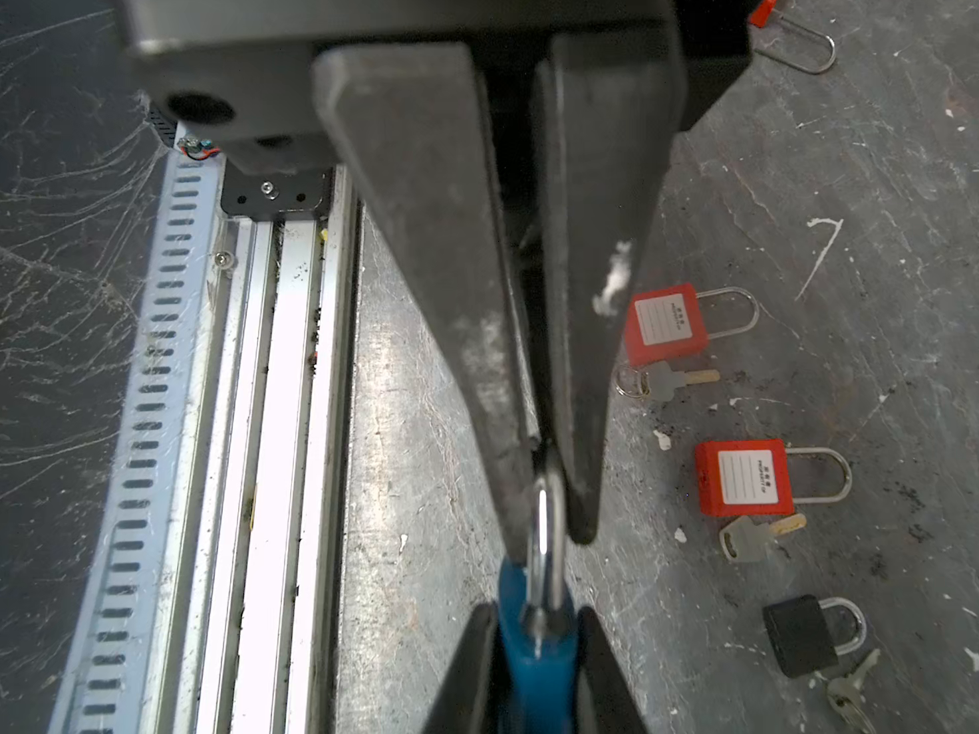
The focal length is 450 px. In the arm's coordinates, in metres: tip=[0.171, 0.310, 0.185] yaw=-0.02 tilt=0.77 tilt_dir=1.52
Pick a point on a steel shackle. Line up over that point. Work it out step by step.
Steel shackle: at (546, 516)
Where the gripper would land: (528, 624)
Offset right in the picture ≈ 0.003 m
Offset up in the picture ≈ 0.020 m
Picture right, in the arm's axes = (cos(yaw), sin(yaw)) = (cos(-0.02), sin(-0.02)) = (1.000, -0.020)
Picture up, in the arm's axes = (-sin(yaw), cos(yaw)) = (0.020, 1.000)
Move = offset right · picture right + offset up · picture up = 0.003 · (1.000, -0.020) + 0.020 · (0.020, 1.000) = (0.003, 0.020) m
New position = tip + move = (0.171, 0.310) + (0.003, 0.020) = (0.174, 0.330) m
Distance to move = √(0.003² + 0.020²) = 0.02022 m
Lined up already (within 0.02 m)? 0.02022 ≥ 0.02, so no
